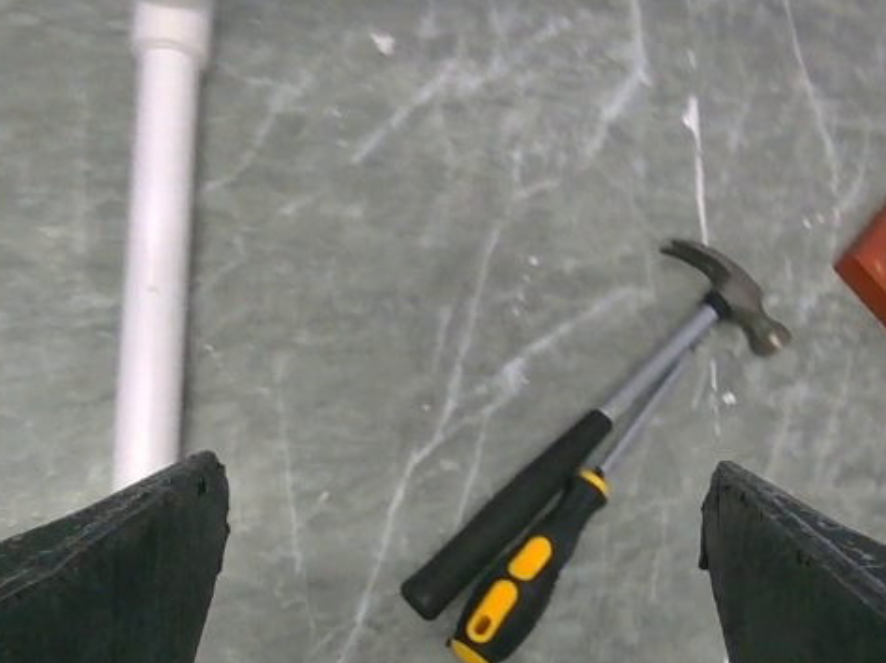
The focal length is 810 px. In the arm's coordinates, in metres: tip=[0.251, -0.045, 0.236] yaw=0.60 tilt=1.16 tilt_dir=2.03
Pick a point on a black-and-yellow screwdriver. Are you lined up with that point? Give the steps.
Black-and-yellow screwdriver: pixel (508, 602)
Going straight down, the gripper lands at: (332, 536)
Error right in the picture: about 0.073 m
Error up in the picture: about -0.027 m
Picture right, in the arm's axes = (cos(yaw), sin(yaw)) = (cos(0.60), sin(0.60)) = (0.825, 0.565)
Picture up, in the arm's axes = (-sin(yaw), cos(yaw)) = (-0.565, 0.825)
Move = error right * picture right + error up * picture up = 0.073 * (0.825, 0.565) + (-0.027) * (-0.565, 0.825) = (0.075, 0.019) m
Goal = tip + move = (0.251, -0.045) + (0.075, 0.019) = (0.326, -0.026) m
Distance to move = sqrt(0.075^2 + 0.019^2) = 0.077 m
Lined up (within 0.02 m)? 0.077 >= 0.02, so no
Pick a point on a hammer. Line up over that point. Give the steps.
Hammer: pixel (735, 302)
Going straight down, the gripper lands at: (332, 536)
Error right in the picture: about 0.200 m
Error up in the picture: about 0.125 m
Picture right, in the arm's axes = (cos(yaw), sin(yaw)) = (cos(0.60), sin(0.60)) = (0.825, 0.565)
Picture up, in the arm's axes = (-sin(yaw), cos(yaw)) = (-0.565, 0.825)
Move = error right * picture right + error up * picture up = 0.200 * (0.825, 0.565) + 0.125 * (-0.565, 0.825) = (0.094, 0.216) m
Goal = tip + move = (0.251, -0.045) + (0.094, 0.216) = (0.345, 0.171) m
Distance to move = sqrt(0.094^2 + 0.216^2) = 0.236 m
Lined up already (within 0.02 m)? 0.236 >= 0.02, so no
